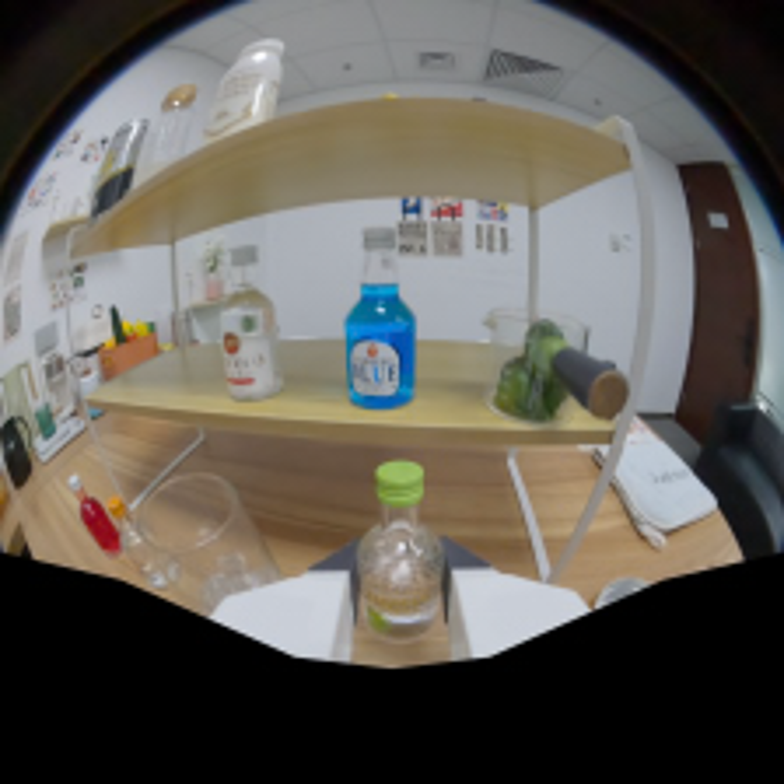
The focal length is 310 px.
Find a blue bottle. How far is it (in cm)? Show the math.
Pixel: (379, 330)
Edges: (348, 318), (411, 318)
Span in pixels = 411 - 348 = 63 px
Real span ≈ 3.3 cm
Depth = focal length * real span / span in pixels = 310 * 3.3 / 63 = 16.2 cm
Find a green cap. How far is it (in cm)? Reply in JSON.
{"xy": [397, 484], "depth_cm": 9.4}
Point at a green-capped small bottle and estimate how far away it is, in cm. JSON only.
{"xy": [411, 572], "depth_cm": 9.5}
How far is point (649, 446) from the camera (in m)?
0.349
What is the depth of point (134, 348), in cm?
56.0
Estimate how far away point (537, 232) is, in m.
0.268
